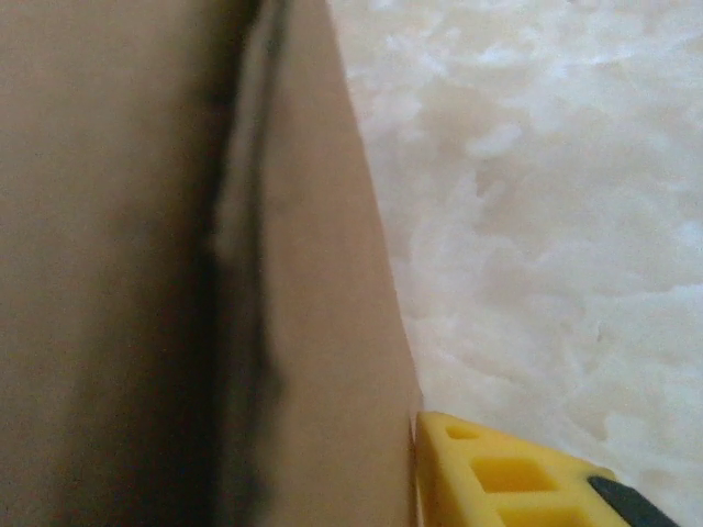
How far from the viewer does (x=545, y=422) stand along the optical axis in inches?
5.51

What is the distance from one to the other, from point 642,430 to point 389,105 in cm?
17.8

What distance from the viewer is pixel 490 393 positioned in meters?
0.15

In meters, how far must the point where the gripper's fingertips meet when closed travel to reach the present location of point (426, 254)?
0.10

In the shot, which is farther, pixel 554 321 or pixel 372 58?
pixel 372 58

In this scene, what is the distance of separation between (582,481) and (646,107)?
18.1 centimetres

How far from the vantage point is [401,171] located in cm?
20.3

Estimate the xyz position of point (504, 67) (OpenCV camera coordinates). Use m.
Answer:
(0.077, -0.101, 0.215)

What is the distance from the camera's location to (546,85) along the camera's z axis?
0.20m

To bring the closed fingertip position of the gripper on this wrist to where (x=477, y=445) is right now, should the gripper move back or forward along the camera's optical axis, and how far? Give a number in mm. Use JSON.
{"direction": "back", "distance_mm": 20}

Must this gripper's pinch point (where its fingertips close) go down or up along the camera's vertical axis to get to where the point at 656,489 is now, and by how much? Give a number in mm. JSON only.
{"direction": "down", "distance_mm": 29}

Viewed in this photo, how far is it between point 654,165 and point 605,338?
0.251 feet

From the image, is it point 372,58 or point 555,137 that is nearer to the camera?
point 555,137

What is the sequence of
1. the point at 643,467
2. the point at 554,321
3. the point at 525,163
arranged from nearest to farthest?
the point at 643,467 → the point at 554,321 → the point at 525,163

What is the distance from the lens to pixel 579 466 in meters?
0.07

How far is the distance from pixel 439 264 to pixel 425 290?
1.3cm

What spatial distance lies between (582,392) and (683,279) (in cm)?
5.4

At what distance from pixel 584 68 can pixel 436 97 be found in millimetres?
69

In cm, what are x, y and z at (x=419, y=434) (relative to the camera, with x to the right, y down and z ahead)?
(1.3, 3.2, 8.3)

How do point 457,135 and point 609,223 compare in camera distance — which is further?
point 457,135

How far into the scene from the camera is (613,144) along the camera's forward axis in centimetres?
17.8

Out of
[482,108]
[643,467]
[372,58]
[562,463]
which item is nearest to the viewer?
[562,463]

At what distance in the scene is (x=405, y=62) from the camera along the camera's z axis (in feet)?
0.78

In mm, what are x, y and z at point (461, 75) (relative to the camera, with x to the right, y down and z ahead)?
(57, -99, 221)

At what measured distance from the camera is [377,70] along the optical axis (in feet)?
0.79

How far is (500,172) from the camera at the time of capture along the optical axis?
188 millimetres

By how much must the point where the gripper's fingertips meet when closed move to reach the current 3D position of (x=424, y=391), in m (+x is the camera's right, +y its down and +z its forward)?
(0.026, 0.009, 0.062)
